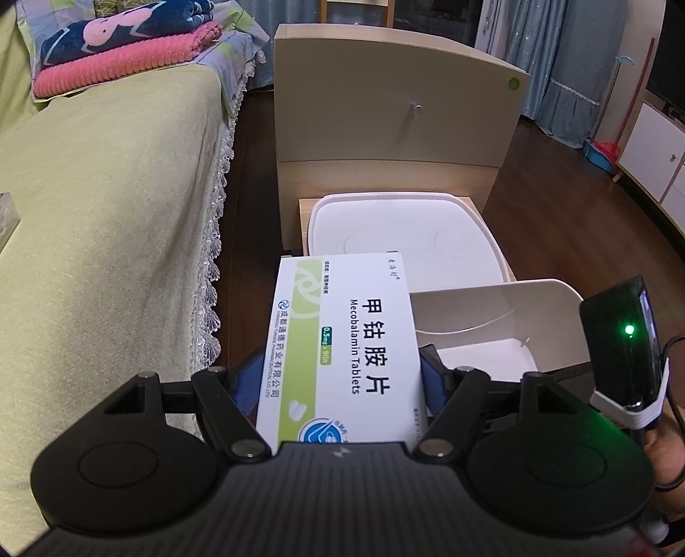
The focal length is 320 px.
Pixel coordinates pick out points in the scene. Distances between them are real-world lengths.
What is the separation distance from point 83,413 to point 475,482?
0.196 m

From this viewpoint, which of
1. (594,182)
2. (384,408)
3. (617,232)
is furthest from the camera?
(594,182)

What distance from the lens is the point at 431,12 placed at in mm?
1594

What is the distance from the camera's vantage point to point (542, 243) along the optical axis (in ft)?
2.945

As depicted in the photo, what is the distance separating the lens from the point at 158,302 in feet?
0.942

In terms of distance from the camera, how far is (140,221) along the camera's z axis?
0.247 metres

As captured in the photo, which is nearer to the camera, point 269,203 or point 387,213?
point 387,213

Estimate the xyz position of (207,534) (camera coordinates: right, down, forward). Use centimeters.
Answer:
(-2.1, 3.9, 3.5)

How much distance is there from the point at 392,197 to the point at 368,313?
414mm

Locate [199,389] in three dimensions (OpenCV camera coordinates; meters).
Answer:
(-0.043, 0.032, 0.084)

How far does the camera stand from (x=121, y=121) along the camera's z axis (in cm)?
28.7

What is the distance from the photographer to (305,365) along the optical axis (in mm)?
135

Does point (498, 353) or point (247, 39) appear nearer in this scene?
point (498, 353)

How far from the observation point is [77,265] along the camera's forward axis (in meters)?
0.162

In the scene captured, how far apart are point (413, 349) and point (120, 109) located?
1.532 feet

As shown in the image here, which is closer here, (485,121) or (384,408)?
(384,408)

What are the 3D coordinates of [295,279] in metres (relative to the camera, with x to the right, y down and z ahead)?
(-0.026, 0.000, 0.168)

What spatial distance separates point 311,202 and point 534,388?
47.4 centimetres

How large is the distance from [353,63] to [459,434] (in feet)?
1.426

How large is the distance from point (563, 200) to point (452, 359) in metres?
1.192

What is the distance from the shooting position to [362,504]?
0.147ft

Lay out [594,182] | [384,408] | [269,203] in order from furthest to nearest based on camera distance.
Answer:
[594,182], [269,203], [384,408]

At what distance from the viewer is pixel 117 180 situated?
0.227 metres
